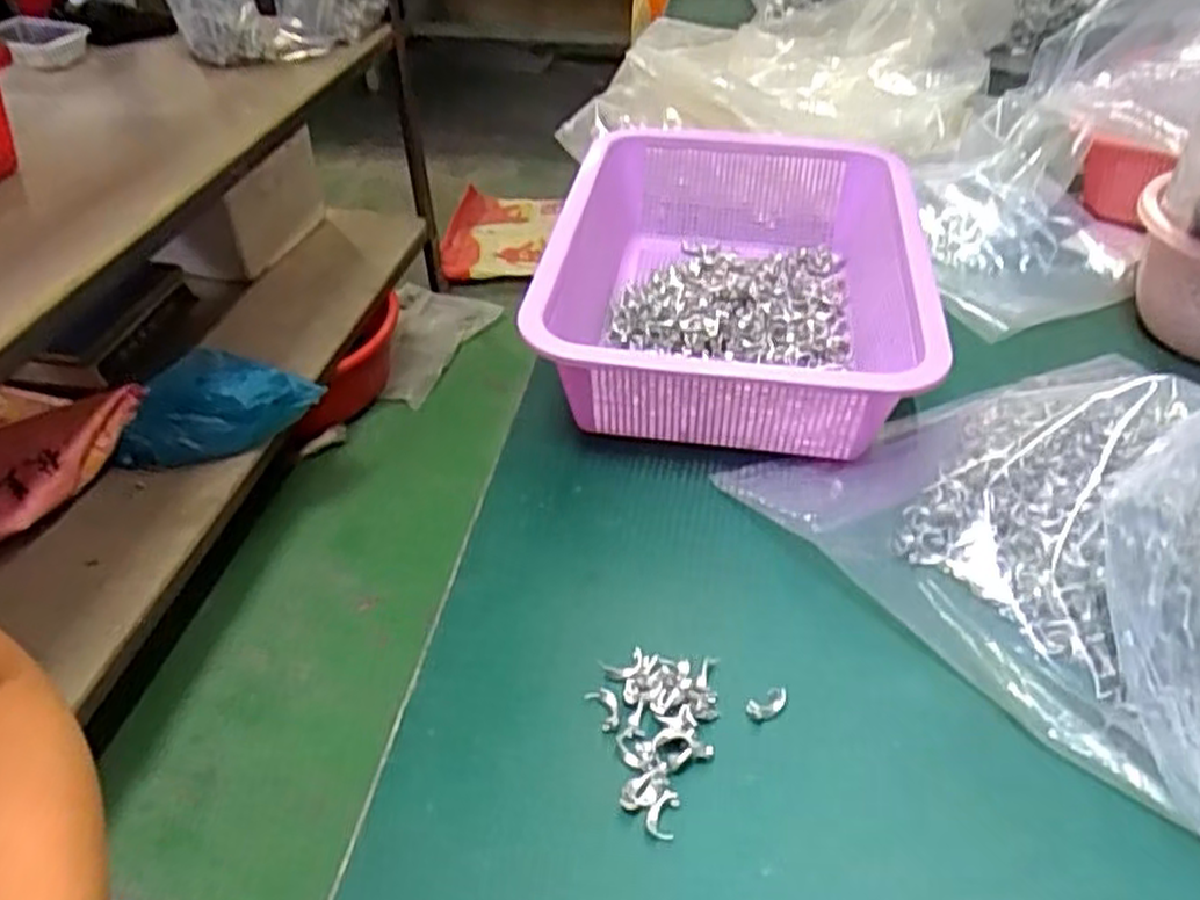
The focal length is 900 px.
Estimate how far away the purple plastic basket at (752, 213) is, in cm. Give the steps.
Edges: (517, 319), (946, 319)
True size: about 28.3 cm
Size in pixels = 946 - 517 = 429 px
Distance = focal length * true size / size in pixels = 900 * 28.3 / 429 = 59.4 cm
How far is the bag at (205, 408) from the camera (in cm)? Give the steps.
Edges: (126, 428), (324, 392)
True size: about 29.3 cm
Size in pixels = sqrt((324 - 126)^2 + (428 - 392)^2) = 201 px
Distance = focal length * true size / size in pixels = 900 * 29.3 / 201 = 131.2 cm
